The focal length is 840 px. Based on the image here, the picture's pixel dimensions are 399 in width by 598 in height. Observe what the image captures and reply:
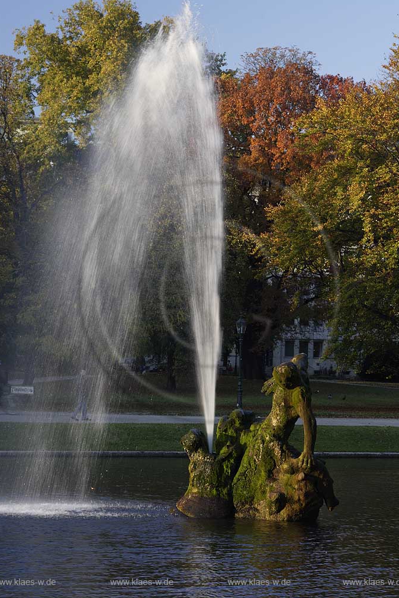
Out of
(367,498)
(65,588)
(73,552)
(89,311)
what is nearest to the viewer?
(65,588)

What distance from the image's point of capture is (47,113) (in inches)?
1861

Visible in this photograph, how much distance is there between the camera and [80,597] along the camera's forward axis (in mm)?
8494

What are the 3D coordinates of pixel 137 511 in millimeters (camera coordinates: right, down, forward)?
(-1014, 3483, 13823)

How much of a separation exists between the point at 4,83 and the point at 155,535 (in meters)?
38.4

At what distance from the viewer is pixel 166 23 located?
4948 centimetres

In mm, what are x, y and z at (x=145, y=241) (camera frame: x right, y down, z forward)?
(-2468, -2645, 38838)

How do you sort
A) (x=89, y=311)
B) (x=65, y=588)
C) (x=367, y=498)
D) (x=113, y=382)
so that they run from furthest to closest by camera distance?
(x=113, y=382) → (x=89, y=311) → (x=367, y=498) → (x=65, y=588)

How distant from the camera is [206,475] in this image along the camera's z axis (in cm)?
1360

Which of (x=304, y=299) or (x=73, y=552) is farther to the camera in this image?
(x=304, y=299)

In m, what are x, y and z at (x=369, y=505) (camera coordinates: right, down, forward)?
(2.98, 3.62, 14.79)

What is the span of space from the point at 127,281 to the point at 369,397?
1753 cm

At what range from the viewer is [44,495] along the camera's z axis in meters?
15.8

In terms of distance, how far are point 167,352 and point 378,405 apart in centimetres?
1139

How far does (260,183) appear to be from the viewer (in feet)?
158

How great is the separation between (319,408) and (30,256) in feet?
51.8

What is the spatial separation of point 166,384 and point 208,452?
35.6 m

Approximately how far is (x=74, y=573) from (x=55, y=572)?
21 cm

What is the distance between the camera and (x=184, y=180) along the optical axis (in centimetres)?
3827

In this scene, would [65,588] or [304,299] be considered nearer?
[65,588]

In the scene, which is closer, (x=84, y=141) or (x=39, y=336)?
(x=39, y=336)

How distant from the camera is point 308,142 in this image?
4062 centimetres

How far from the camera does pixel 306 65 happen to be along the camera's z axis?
48774 mm
